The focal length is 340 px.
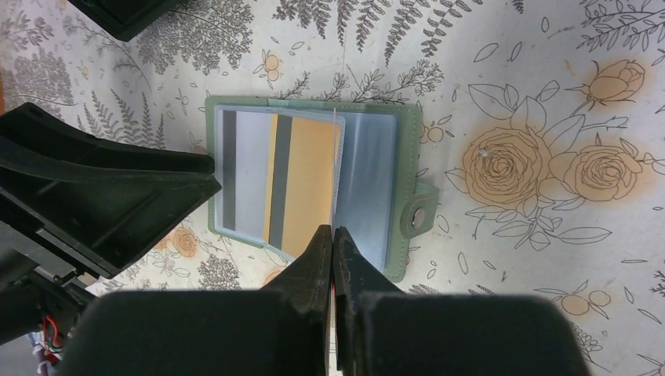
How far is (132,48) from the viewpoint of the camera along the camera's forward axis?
0.907 feet

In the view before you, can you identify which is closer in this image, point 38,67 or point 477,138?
point 477,138

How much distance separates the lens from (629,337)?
160 mm

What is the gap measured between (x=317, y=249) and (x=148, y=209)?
0.15 meters

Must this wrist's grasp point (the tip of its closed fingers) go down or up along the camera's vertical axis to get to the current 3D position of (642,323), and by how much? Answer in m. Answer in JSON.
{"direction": "down", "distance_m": 0.043}

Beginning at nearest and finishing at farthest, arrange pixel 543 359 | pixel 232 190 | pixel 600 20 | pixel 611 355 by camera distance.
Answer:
pixel 543 359 < pixel 600 20 < pixel 611 355 < pixel 232 190

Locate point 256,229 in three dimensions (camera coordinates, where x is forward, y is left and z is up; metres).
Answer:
(0.235, 0.055, -0.026)

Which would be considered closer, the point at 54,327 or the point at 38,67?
the point at 38,67

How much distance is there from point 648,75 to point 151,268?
0.38m

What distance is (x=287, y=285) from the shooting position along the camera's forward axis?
0.268ft

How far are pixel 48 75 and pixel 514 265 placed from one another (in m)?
0.45

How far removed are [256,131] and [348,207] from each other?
83 millimetres

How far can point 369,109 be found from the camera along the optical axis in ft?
0.63

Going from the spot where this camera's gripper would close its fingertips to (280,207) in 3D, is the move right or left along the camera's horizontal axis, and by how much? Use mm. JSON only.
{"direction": "left", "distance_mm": 35}

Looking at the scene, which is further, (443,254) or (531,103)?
(443,254)

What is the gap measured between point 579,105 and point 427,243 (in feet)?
0.33

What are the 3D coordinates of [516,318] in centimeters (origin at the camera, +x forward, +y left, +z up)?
(3.2, -1.7, -1.2)

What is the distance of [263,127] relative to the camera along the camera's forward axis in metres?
0.22

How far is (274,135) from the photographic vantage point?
0.703ft

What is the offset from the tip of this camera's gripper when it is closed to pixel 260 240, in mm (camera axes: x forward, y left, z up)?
(82, 50, -15)

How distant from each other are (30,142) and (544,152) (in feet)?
0.95

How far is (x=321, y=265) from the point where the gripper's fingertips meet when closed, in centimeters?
5.3

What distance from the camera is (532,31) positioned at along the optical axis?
15.6cm

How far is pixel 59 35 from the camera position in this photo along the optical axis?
31.8 centimetres

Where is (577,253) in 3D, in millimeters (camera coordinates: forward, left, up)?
(164, -118, -30)

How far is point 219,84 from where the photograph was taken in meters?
0.24

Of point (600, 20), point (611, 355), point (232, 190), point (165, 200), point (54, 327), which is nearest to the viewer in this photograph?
point (600, 20)
